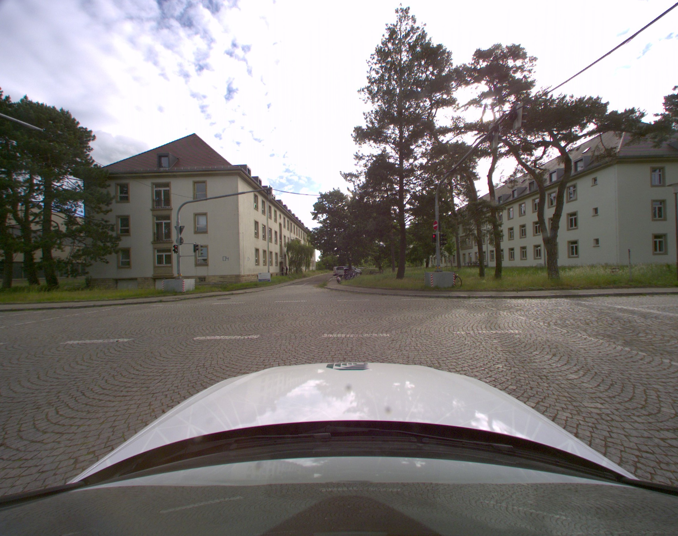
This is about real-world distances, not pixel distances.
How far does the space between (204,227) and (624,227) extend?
44.5 m

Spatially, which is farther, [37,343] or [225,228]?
[225,228]

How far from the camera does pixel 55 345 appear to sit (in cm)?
561

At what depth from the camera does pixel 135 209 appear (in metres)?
27.2

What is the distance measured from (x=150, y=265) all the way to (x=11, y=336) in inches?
943

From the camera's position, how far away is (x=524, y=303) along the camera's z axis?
9518 mm

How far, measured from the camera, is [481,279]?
20.2 m

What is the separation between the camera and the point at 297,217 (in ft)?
209

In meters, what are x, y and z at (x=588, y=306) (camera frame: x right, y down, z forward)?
(8.21, 1.34, 8.50)

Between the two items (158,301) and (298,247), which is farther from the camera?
(298,247)

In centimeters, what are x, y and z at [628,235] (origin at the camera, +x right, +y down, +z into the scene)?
(2973, -320, 2653)

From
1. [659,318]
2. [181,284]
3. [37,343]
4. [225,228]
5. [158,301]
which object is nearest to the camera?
[37,343]

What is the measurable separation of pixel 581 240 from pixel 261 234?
132 ft

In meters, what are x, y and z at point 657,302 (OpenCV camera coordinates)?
(11.30, 1.27, 9.14)

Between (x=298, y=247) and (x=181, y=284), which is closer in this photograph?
(x=181, y=284)

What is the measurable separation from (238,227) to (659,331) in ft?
93.9

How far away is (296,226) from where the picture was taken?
5803cm

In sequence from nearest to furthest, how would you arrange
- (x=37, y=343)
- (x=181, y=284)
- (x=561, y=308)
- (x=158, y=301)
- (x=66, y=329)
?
(x=37, y=343) < (x=66, y=329) < (x=561, y=308) < (x=158, y=301) < (x=181, y=284)

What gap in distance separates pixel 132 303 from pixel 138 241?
17.2m

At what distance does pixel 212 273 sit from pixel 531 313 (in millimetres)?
27667

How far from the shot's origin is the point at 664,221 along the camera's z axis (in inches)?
1042

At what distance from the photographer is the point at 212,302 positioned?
12.6 metres

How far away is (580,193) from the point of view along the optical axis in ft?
101
